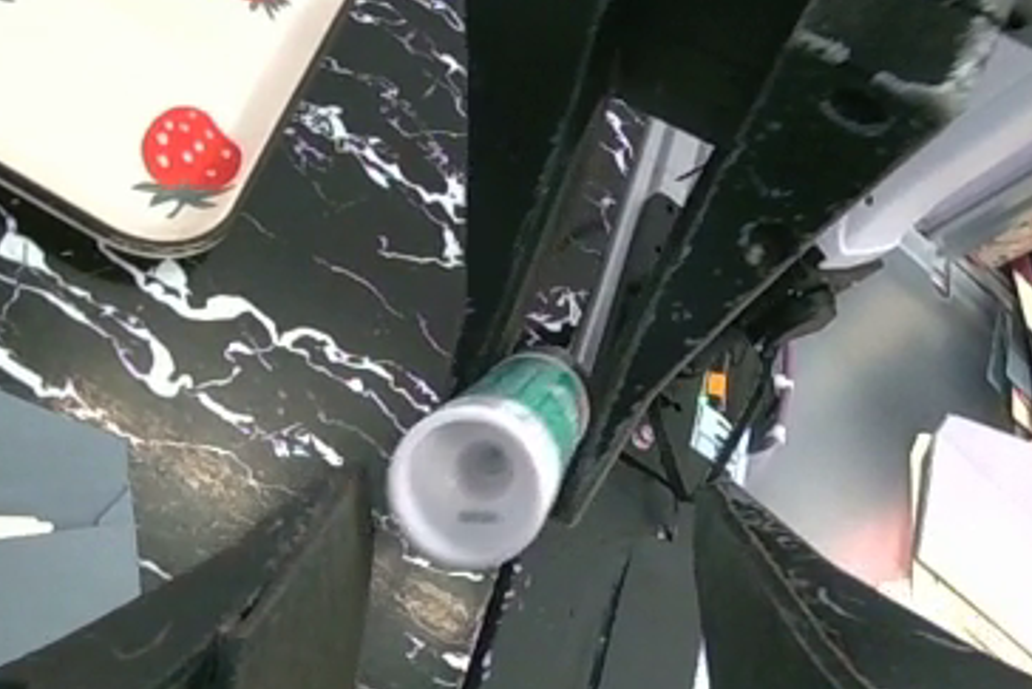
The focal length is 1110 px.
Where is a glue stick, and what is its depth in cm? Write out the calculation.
Position in the image: (480, 469)
Edges: (454, 400), (543, 525)
Apparent size = √((543 − 454)² + (525 − 400)²) = 153 px
Actual size ≈ 1.8 cm
Distance = focal length × actual size / apparent size = 1110 × 1.8 / 153 = 13.1 cm
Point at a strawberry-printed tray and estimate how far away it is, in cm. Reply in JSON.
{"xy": [97, 9], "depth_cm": 52.0}
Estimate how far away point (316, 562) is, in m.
0.110
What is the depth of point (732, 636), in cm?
11.6
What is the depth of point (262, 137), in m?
0.535
